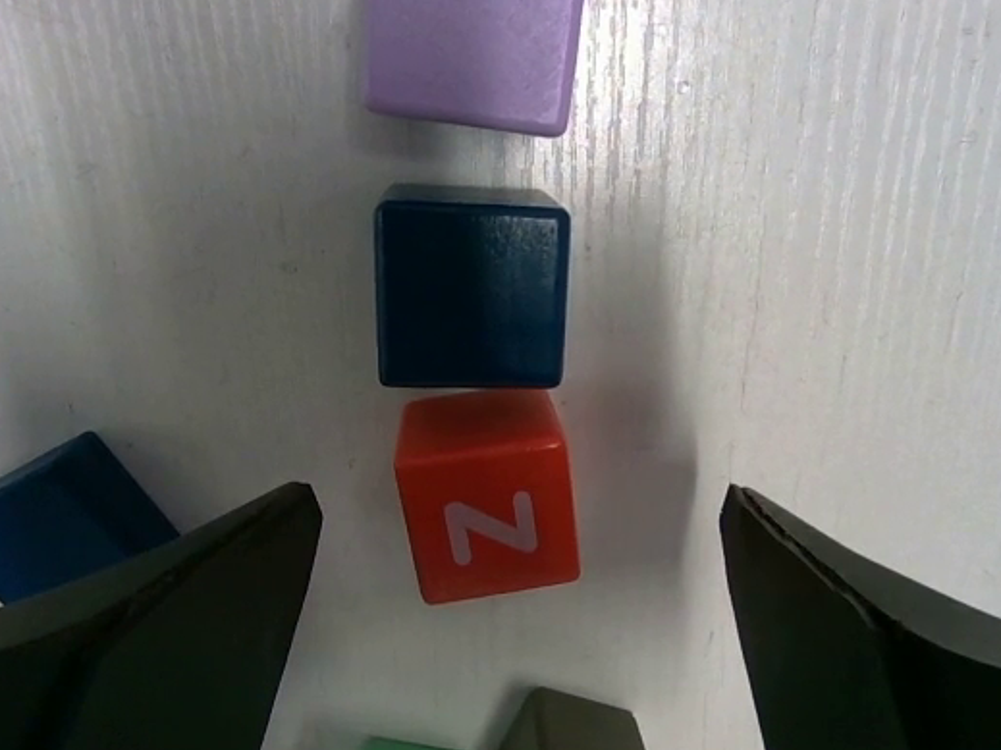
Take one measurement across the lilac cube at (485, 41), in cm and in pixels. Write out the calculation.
Physical size ≈ 2.9 cm
Edge pixels: (365, 41), (577, 41)
Apparent size = 577 - 365 = 212 px
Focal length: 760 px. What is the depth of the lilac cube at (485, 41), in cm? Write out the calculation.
Distance = focal length · physical size / apparent size = 760 · 2.9 / 212 = 10.4 cm
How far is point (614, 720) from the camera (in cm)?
18.4
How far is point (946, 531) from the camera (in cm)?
18.2
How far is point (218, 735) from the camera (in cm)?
10.8
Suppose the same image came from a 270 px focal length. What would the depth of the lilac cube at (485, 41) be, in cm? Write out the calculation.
Distance = focal length · physical size / apparent size = 270 · 2.9 / 212 = 3.7 cm
